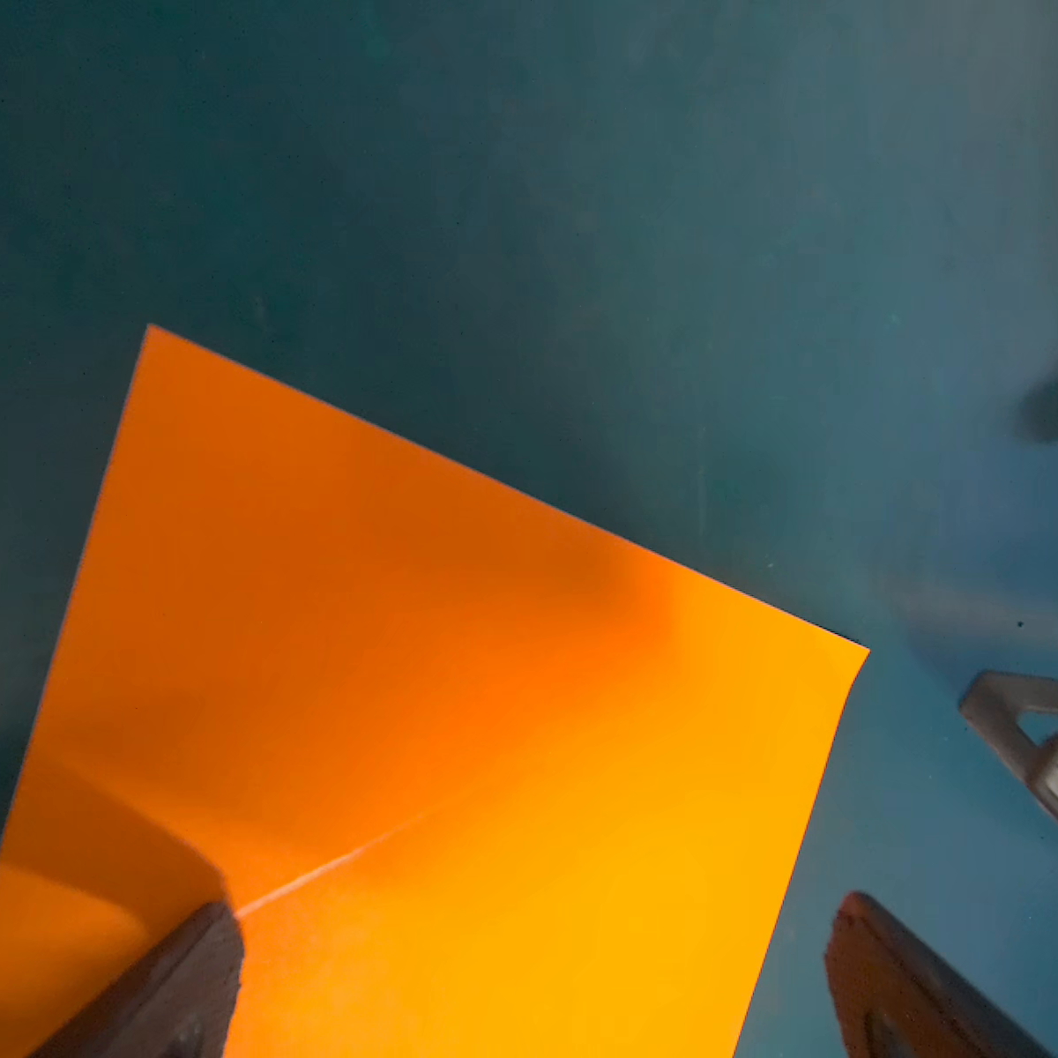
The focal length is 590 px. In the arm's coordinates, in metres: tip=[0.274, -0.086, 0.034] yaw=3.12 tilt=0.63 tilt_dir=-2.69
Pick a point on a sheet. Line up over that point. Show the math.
Sheet: at (430, 697)
Going straight down, the gripper lands at: (456, 826)
Offset right in the picture ≈ -0.005 m
Offset up in the picture ≈ 0.026 m
Picture right, in the arm's axes = (cos(yaw), sin(yaw)) = (cos(3.12), sin(3.12)) = (-1.000, 0.022)
Picture up, in the arm's axes = (-sin(yaw), cos(yaw)) = (-0.022, -1.000)
Move = offset right × picture right + offset up × picture up = -0.005 × (-1.000, 0.022) + 0.026 × (-0.022, -1.000) = (0.004, -0.026) m
New position = tip + move = (0.274, -0.086) + (0.004, -0.026) = (0.278, -0.112) m
Distance to move = √(0.004² + (-0.026)²) = 0.026 m
Lined up before moving (within 0.02 m)? 0.026 ≥ 0.02, so no
